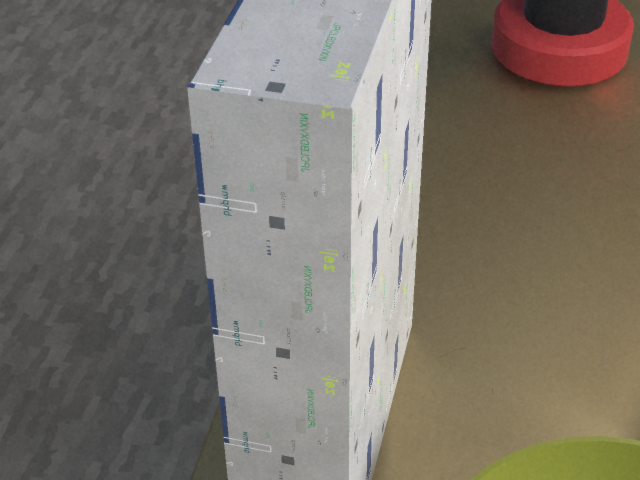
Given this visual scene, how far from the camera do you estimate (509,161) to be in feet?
2.791

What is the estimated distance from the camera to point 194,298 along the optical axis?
207.7 centimetres

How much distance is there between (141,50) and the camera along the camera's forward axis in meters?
2.687

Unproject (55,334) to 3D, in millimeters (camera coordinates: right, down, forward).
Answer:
(-457, 163, 2014)

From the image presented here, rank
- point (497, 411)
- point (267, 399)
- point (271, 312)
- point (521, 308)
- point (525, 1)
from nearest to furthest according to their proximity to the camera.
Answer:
point (271, 312), point (267, 399), point (497, 411), point (521, 308), point (525, 1)

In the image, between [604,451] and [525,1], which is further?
[525,1]

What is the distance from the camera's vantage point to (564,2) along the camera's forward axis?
0.894 metres

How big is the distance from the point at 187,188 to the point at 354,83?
6.280ft

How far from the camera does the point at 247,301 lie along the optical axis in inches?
18.96

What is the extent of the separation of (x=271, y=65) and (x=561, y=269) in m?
0.392

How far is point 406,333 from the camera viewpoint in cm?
70.2

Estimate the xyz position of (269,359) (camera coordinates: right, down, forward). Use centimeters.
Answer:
(-2.2, 5.2, 50.2)

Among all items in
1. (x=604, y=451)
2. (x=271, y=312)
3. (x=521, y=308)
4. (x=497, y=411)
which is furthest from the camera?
(x=521, y=308)

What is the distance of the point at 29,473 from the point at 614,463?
54.01 inches

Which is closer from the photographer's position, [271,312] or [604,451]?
[271,312]

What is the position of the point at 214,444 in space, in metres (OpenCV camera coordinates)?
(-0.060, 0.116, 0.660)

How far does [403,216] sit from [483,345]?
0.496ft

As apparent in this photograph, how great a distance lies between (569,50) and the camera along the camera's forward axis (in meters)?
0.898

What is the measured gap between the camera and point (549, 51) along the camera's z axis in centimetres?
90.0

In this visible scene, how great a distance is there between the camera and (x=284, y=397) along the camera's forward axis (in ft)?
1.695

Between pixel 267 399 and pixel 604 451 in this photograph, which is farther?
pixel 604 451

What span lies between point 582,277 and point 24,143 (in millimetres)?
1857

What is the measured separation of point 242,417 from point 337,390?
0.178 ft
